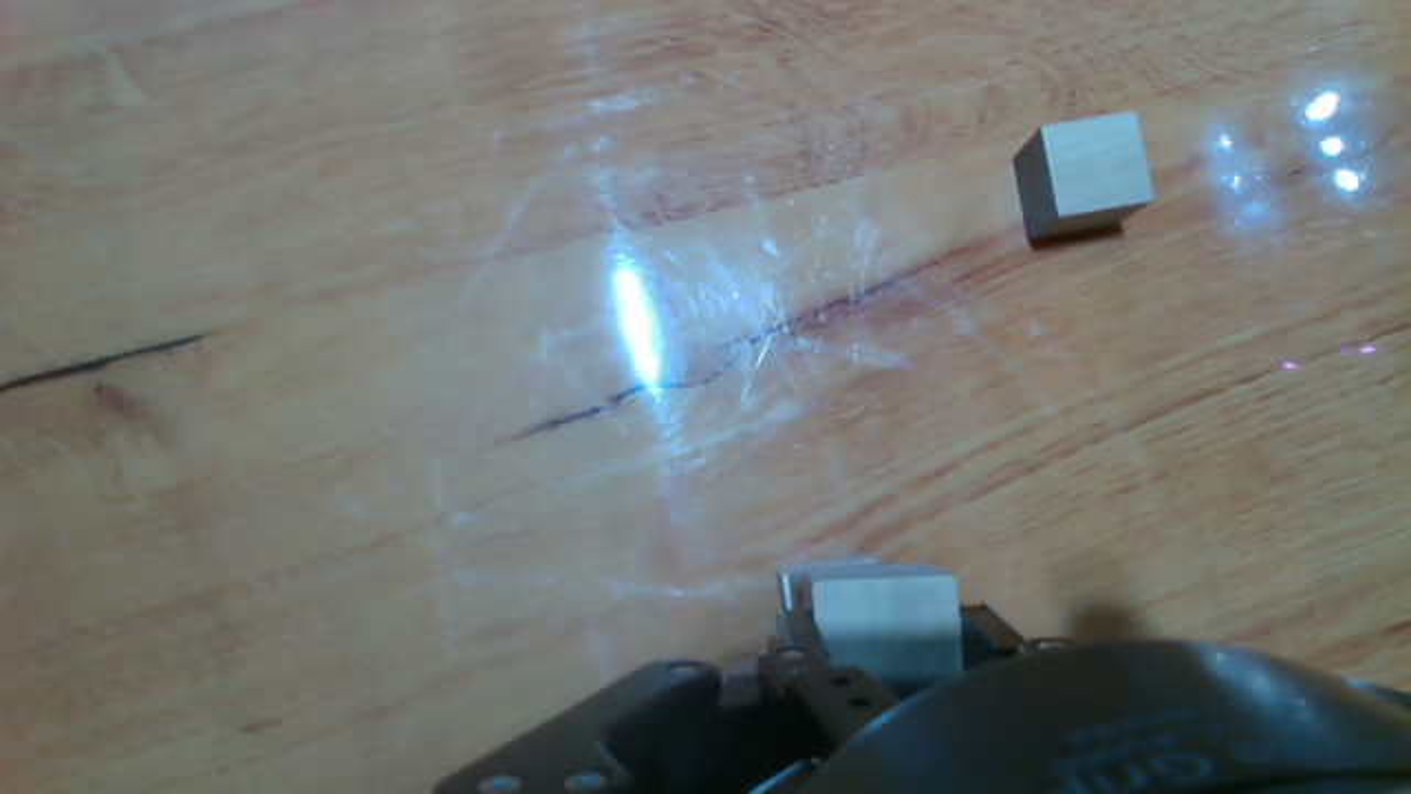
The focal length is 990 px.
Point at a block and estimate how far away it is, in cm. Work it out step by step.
Position in the image: (1081, 164)
Endpoints: (1073, 122), (1092, 231)
Apparent size = √((1092 - 1073)² + (231 - 122)²) = 111 px
Physical size ≈ 3.6 cm
Depth = focal length × physical size / apparent size = 990 × 3.6 / 111 = 32.1 cm
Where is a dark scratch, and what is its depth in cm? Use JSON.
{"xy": [95, 365], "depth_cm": 32.8}
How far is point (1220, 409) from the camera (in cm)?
33.4
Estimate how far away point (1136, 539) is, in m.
0.330
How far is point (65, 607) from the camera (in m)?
0.322
